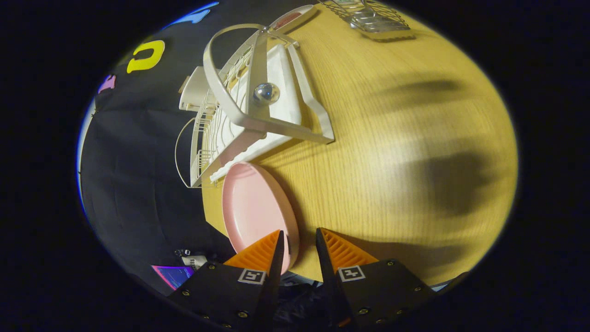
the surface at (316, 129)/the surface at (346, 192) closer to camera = surface at (346, 192)
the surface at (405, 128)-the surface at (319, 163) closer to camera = surface at (405, 128)
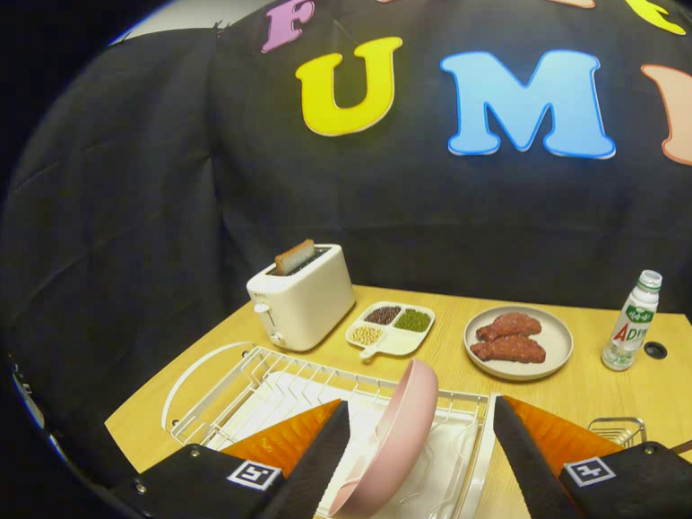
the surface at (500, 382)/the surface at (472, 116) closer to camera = surface at (500, 382)
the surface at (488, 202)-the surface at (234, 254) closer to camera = surface at (488, 202)
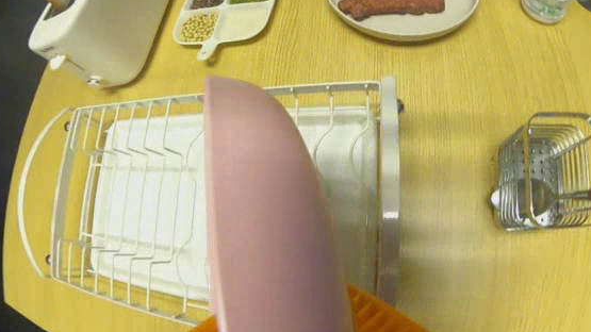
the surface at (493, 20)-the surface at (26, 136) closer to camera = surface at (493, 20)
